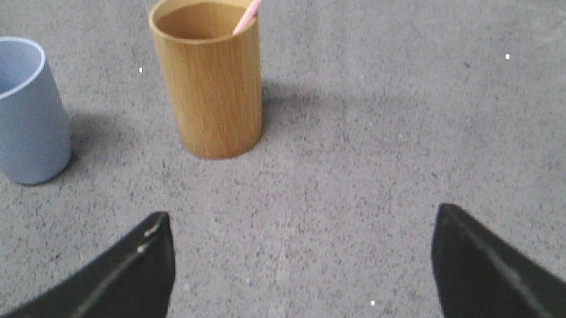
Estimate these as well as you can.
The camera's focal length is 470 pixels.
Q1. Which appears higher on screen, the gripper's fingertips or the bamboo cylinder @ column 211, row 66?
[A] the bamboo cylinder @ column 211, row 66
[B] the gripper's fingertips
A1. A

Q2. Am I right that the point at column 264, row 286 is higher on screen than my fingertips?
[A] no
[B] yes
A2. A

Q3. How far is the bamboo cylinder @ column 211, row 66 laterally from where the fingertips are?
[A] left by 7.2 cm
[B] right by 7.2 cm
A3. A

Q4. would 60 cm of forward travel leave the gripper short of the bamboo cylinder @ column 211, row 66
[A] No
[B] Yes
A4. A

